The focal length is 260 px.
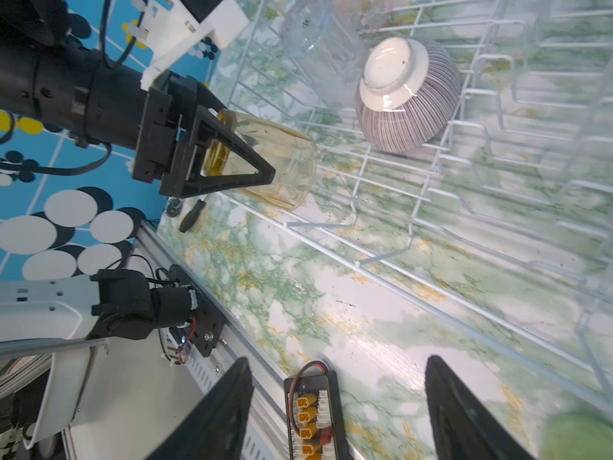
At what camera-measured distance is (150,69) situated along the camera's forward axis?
19.8cm

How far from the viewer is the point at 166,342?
53.8 cm

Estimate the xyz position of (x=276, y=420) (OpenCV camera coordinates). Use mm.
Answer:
(-36, 235, 351)

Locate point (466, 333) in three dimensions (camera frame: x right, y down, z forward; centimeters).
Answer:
(15.2, 9.2, 22.8)

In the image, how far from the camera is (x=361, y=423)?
0.916 ft

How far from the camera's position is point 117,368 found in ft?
2.134

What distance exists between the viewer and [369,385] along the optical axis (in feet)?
0.915

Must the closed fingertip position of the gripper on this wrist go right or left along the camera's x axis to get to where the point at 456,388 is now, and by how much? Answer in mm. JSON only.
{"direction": "right", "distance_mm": 31}

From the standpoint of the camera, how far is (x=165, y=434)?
1.620 ft

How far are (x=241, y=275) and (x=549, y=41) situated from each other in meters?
0.470

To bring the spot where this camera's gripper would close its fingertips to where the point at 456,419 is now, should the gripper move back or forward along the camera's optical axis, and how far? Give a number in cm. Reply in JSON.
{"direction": "back", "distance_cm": 3.3}

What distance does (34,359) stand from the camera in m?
0.702

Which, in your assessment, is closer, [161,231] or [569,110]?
[569,110]

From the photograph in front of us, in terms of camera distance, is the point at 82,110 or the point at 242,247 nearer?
the point at 82,110

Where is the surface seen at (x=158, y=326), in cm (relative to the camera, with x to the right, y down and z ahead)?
(-23.2, 14.4, 44.7)

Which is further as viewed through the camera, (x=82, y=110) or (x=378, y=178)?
(x=378, y=178)

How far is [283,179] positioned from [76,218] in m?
0.590

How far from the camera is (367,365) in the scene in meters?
0.284

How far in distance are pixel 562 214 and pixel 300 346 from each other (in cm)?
31.1

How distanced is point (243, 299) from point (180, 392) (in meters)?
0.211

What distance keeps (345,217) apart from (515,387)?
0.230 m

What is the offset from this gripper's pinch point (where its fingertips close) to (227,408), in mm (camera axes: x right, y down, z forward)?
(-35, 4, -11)

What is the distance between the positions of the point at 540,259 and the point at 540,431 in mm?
130

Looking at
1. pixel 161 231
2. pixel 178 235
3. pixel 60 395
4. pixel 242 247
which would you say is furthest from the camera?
pixel 60 395

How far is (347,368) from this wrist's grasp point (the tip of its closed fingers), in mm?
231

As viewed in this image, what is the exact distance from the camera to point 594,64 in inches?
7.55

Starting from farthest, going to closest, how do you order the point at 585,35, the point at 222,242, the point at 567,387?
the point at 222,242 → the point at 585,35 → the point at 567,387
